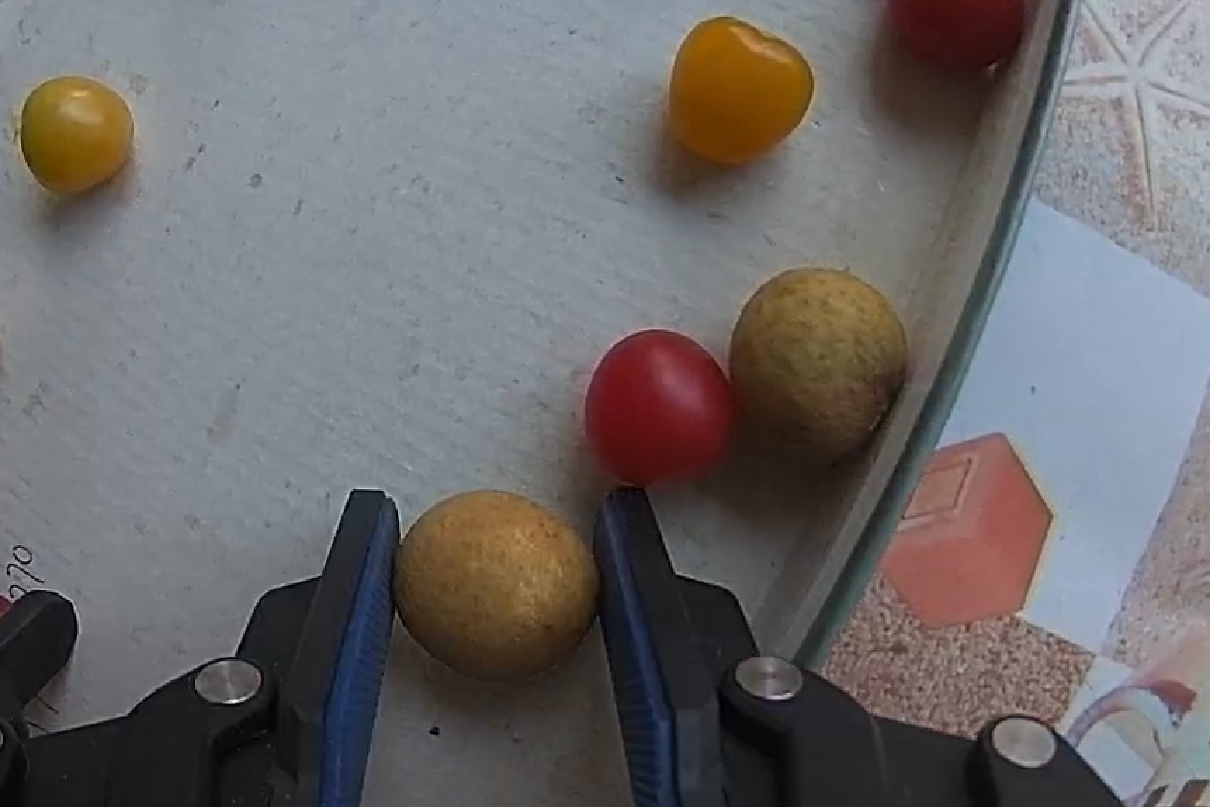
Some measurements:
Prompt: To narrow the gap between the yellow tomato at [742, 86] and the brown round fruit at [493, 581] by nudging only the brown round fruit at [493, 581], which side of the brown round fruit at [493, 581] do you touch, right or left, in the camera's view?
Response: left

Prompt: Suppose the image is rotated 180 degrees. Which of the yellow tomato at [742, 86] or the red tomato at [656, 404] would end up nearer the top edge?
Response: the red tomato

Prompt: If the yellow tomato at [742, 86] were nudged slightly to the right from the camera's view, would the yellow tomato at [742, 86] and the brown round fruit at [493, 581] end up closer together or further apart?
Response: further apart

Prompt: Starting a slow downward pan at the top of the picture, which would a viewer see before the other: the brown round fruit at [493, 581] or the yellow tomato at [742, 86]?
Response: the yellow tomato

